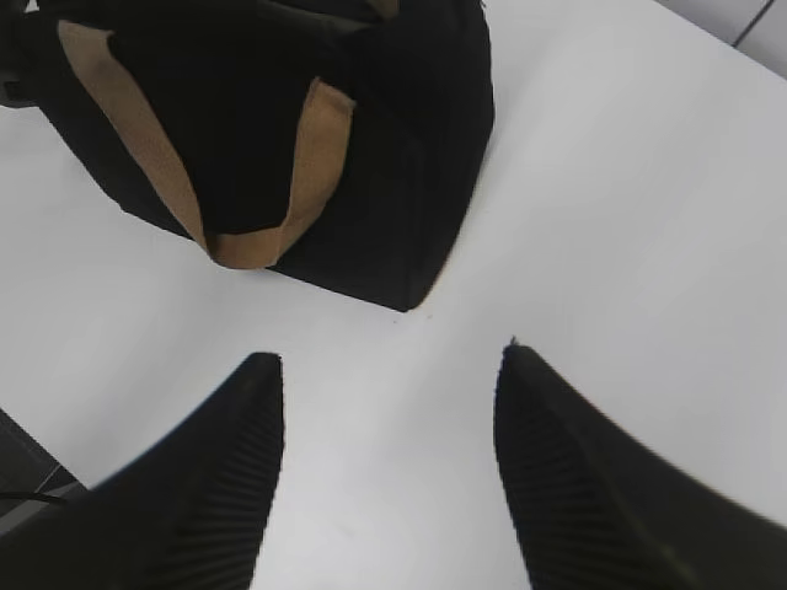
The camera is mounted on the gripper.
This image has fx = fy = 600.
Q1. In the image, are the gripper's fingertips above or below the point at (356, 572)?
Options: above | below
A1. above

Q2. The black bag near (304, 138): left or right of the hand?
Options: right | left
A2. left

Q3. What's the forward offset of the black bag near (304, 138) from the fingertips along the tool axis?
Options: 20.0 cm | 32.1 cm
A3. 20.0 cm

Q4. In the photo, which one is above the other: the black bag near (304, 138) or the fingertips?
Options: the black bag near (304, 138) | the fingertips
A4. the black bag near (304, 138)

